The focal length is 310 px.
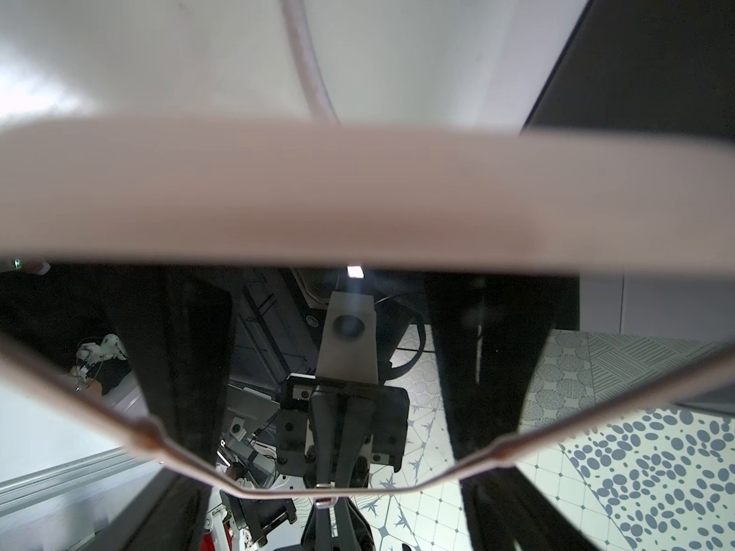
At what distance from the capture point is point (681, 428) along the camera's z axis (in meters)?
0.623

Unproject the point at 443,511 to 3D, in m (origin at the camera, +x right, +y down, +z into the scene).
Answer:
(0.156, 0.465, 0.679)

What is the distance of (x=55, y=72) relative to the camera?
5.6 centimetres

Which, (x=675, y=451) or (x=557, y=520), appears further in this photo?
(x=675, y=451)

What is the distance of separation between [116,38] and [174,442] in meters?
0.083

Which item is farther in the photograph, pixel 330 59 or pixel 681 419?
pixel 681 419

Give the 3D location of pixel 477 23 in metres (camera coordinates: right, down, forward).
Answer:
(0.037, -0.080, 0.107)

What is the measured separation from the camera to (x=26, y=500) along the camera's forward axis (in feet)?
0.791

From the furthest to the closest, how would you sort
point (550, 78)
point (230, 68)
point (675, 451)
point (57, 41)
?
point (675, 451)
point (550, 78)
point (230, 68)
point (57, 41)

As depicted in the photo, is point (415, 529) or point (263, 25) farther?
point (415, 529)

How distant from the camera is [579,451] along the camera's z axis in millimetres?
648

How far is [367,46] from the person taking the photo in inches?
3.57

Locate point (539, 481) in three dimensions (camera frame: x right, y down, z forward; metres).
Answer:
(0.332, 0.378, 0.652)

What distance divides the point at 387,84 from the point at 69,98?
0.089 meters

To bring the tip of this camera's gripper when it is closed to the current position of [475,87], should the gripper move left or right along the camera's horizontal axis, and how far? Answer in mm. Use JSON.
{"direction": "right", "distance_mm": 55}

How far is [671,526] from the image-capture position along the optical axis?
0.599 m

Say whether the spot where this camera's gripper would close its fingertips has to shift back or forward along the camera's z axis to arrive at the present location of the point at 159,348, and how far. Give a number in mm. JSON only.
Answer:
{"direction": "back", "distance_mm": 31}

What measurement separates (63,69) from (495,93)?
155 mm

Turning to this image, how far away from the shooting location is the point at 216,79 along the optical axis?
0.074 m

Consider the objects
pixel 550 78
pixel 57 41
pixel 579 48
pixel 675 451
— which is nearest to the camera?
pixel 57 41

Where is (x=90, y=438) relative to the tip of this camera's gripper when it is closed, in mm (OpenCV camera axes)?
(-200, 67, 120)

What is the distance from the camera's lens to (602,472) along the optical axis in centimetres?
63.3

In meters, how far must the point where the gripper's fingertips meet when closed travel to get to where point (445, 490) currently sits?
0.721

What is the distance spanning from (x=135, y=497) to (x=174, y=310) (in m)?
0.039

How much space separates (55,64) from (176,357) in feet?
0.203

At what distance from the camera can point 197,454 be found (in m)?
0.078

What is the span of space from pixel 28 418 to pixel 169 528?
16.2 cm
